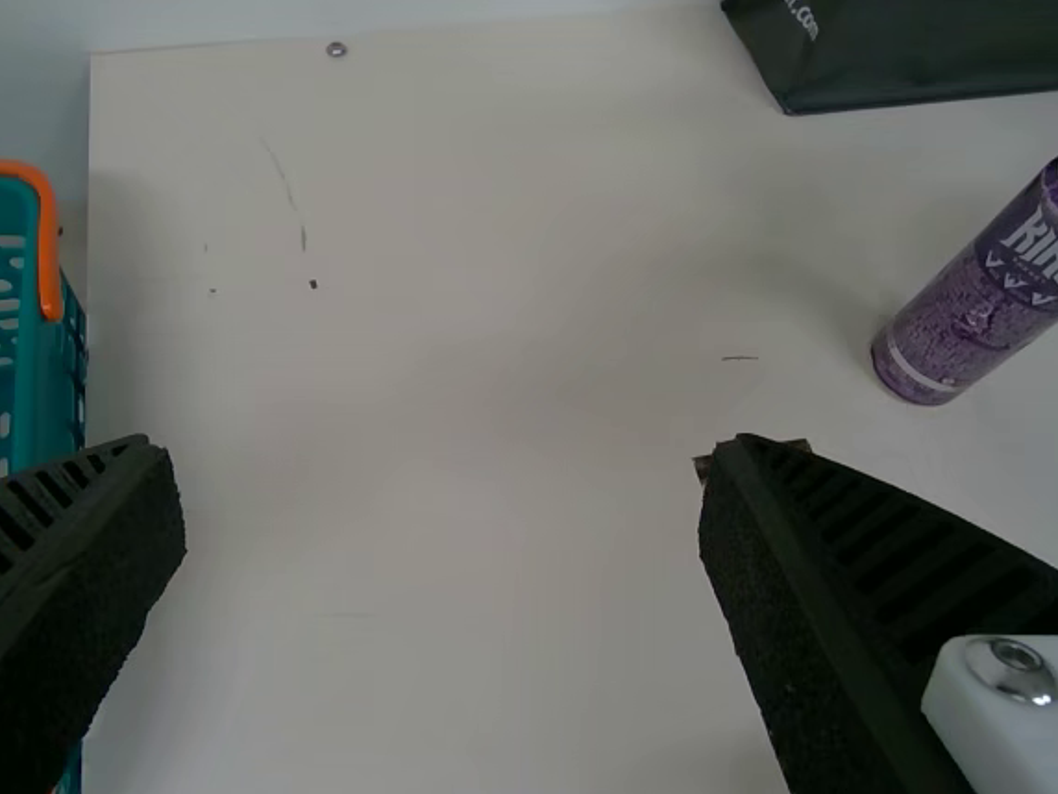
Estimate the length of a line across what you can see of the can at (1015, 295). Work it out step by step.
Real span ~ 5.3 cm
Edge pixels: (966, 246), (1047, 328)
Span in the image = sqrt((1047 - 966)**2 + (328 - 246)**2) = 115 px
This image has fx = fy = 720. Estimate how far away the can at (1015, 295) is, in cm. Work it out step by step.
Distance from the camera = focal length * real span / span in the image = 720 * 5.3 / 115 = 33.2 cm
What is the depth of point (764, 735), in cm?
33.2
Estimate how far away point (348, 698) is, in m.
0.33
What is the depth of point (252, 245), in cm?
43.5
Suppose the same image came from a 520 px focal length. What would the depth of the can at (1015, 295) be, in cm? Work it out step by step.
Distance from the camera = focal length * real span / span in the image = 520 * 5.3 / 115 = 24.0 cm
